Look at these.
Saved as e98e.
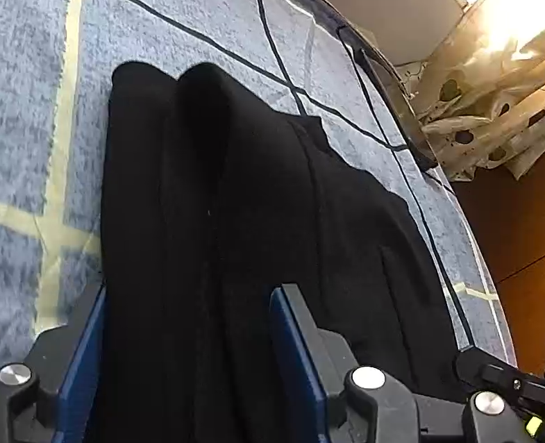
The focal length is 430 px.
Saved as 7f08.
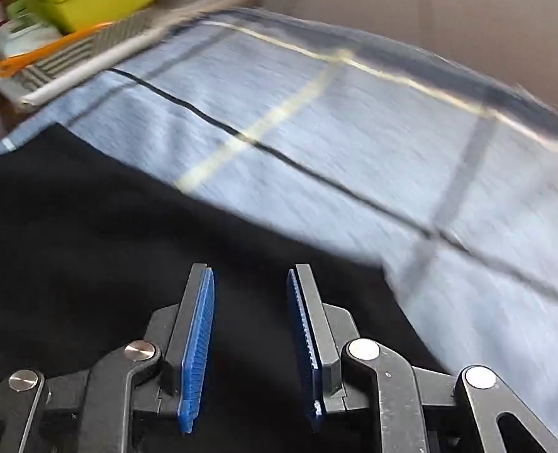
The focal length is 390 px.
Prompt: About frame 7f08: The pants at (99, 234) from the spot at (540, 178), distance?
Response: About 33.9 centimetres.

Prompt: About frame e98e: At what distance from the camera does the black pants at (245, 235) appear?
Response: About 13.7 centimetres.

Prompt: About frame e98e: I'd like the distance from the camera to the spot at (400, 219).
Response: About 24.4 centimetres.

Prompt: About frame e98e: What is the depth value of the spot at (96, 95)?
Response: About 15.6 centimetres.

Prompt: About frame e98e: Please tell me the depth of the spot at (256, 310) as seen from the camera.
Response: About 12.7 centimetres.

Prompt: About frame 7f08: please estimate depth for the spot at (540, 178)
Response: About 26.4 centimetres.

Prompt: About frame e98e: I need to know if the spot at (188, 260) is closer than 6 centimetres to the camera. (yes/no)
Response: No.

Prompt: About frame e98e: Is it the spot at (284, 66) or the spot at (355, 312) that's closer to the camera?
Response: The spot at (355, 312).

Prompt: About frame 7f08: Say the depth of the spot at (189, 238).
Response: About 23.2 centimetres.

